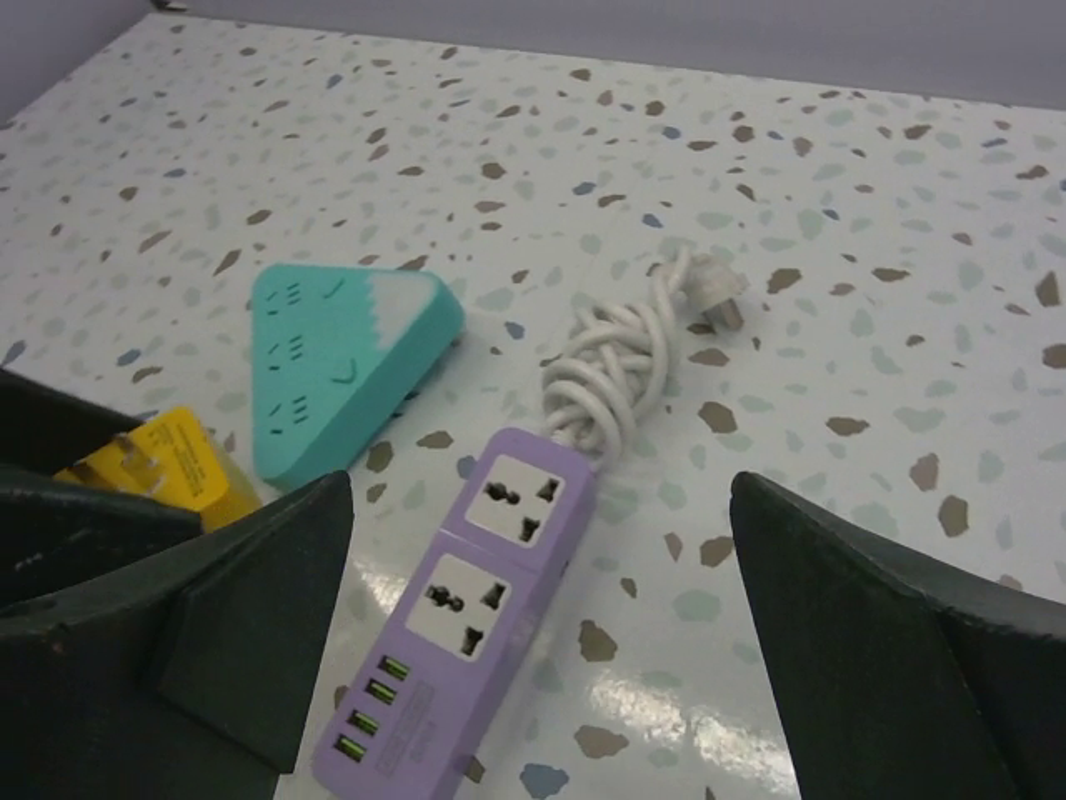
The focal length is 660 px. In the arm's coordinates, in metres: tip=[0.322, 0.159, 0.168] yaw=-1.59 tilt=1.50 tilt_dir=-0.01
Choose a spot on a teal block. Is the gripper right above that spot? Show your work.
Teal block: at (345, 340)
Spot straight below the gripper: (599, 665)
Error right in the picture ≈ -0.121 m
Error up in the picture ≈ 0.154 m
Picture right, in the arm's axes = (cos(yaw), sin(yaw)) = (cos(-1.59), sin(-1.59)) = (-0.019, -1.000)
Picture up, in the arm's axes = (-sin(yaw), cos(yaw)) = (1.000, -0.019)
Move = error right · picture right + error up · picture up = -0.121 · (-0.019, -1.000) + 0.154 · (1.000, -0.019) = (0.156, 0.118) m
New position = tip + move = (0.322, 0.159) + (0.156, 0.118) = (0.478, 0.277) m
Distance to move = √(0.156² + 0.118²) = 0.196 m
Lined up (within 0.02 m)? 0.196 ≥ 0.02, so no
